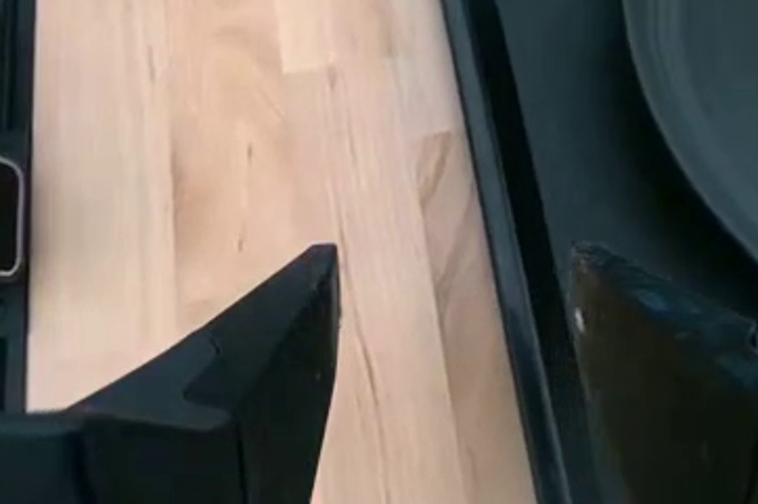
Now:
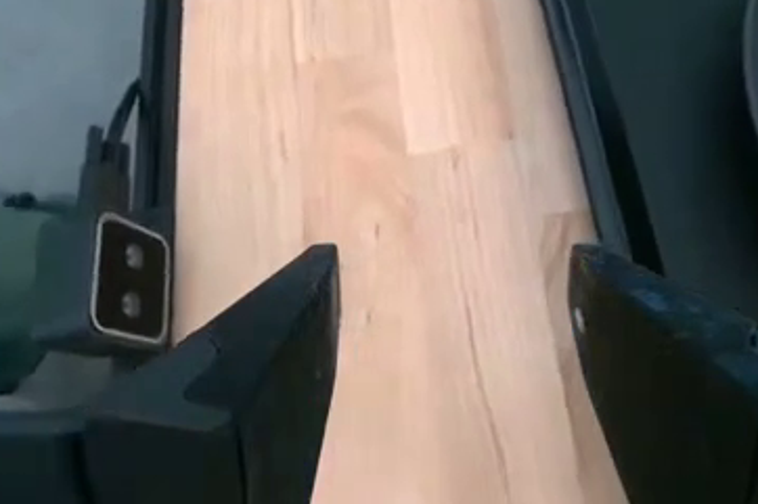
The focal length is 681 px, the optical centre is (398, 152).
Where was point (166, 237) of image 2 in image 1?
[19, 163]
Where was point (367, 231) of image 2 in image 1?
[239, 154]
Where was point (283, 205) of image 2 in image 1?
[150, 127]
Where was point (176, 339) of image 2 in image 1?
[35, 270]
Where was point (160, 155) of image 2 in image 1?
[15, 74]
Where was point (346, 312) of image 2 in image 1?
[216, 238]
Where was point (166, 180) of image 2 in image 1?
[22, 101]
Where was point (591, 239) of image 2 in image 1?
[469, 160]
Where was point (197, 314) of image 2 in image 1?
[58, 243]
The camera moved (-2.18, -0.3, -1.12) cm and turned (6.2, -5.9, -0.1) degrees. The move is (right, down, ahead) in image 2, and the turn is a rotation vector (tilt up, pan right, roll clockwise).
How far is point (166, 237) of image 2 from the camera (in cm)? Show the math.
Match in image 1: (19, 163)
Lens distortion: small
Corrected for the turn = (19, 163) rotated by (-6.2, 5.9, 0.1) degrees = (104, 234)
Shift in x = 104 - 166 = -62 px
Pixels from centre = 104 - 398 = -294 px
Depth = (focal length · move right - pixels from centre · move ahead) / shift = (681 · (-2.18) - (-294) · (-1.12)) / (-62) = (-1484.58 - 329.28) / (-62) = -1813.86 / (-62) = 29.3 cm
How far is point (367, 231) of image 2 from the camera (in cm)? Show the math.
Match in image 1: (239, 154)
Lens distortion: small
Corrected for the turn = (239, 154) rotated by (-6.2, 5.9, 0.1) degrees = (311, 227)
Shift in x = 311 - 367 = -56 px
Pixels from centre = 311 - 398 = -87 px
Depth = (focal length · move right - pixels from centre · move ahead) / shift = (681 · (-2.18) - (-87) · (-1.12)) / (-56) = (-1484.58 - 97.44) / (-56) = -1582.02 / (-56) = 28.3 cm
